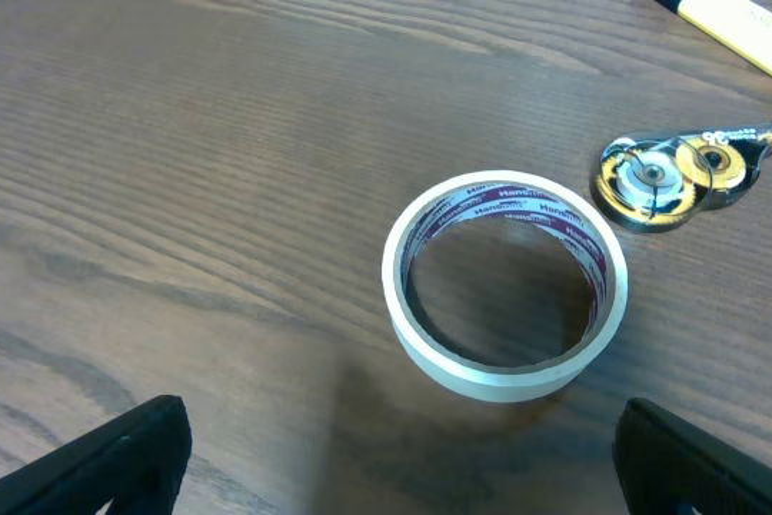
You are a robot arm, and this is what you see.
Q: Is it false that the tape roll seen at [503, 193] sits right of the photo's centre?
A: no
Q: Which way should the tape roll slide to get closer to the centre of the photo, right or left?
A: left
